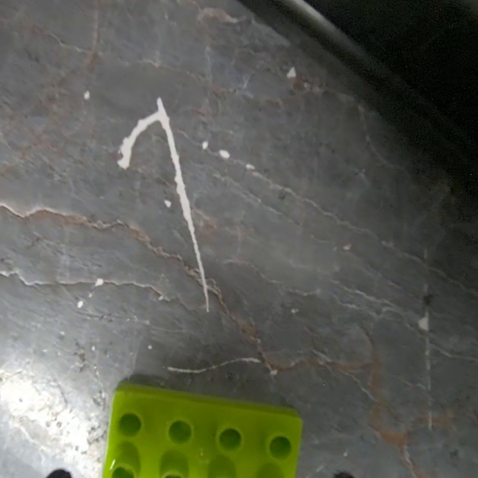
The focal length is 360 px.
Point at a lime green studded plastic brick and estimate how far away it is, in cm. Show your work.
Location: (201, 449)
Edge pixels: (109, 435), (295, 464)
Size in the image = sqrt((295 - 109)**2 + (464 - 435)**2) = 188 px
Real size ~ 6.2 cm
Distance from the camera = focal length * real size / size in the image = 360 * 6.2 / 188 = 11.9 cm
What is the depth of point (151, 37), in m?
0.122
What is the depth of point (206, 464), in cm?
11.8
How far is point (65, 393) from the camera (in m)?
0.127
